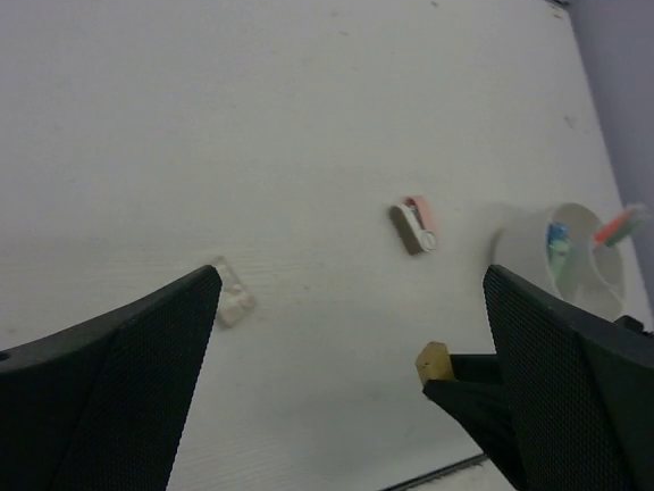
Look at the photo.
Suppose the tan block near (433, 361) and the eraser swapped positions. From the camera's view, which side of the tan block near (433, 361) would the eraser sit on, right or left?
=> right
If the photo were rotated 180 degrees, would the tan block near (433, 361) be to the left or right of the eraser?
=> left
